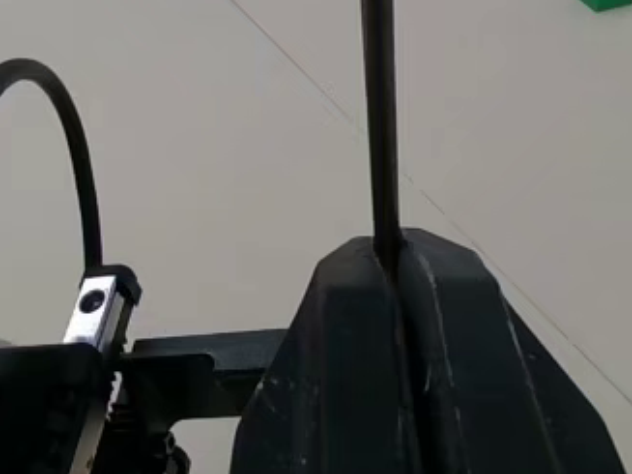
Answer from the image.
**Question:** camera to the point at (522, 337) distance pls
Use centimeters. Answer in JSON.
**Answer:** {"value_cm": 7.3}

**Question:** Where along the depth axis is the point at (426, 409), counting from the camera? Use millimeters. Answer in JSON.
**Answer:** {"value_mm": 69}

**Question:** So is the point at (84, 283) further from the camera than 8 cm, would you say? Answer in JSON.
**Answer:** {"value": true}

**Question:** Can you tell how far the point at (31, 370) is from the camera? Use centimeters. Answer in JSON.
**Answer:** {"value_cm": 15.9}

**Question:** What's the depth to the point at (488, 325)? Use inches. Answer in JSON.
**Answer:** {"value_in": 2.8}

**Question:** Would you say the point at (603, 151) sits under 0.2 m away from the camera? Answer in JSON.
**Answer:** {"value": false}

